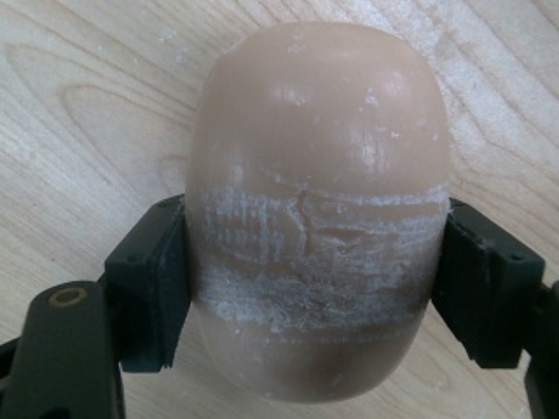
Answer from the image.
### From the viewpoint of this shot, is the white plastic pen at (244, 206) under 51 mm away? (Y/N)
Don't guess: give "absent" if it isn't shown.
absent

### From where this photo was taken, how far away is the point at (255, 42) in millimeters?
70 mm

